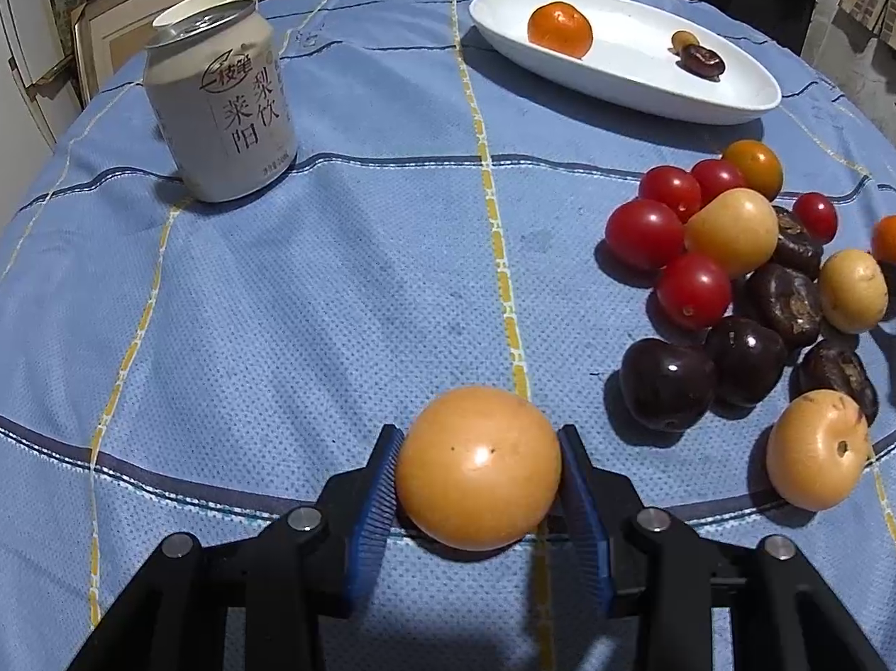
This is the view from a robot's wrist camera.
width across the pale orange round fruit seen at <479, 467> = 4 centimeters.
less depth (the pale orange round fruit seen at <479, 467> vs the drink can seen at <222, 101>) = The pale orange round fruit.
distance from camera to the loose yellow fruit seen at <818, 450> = 10 centimeters.
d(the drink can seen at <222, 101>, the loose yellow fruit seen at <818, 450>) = 25 centimeters.
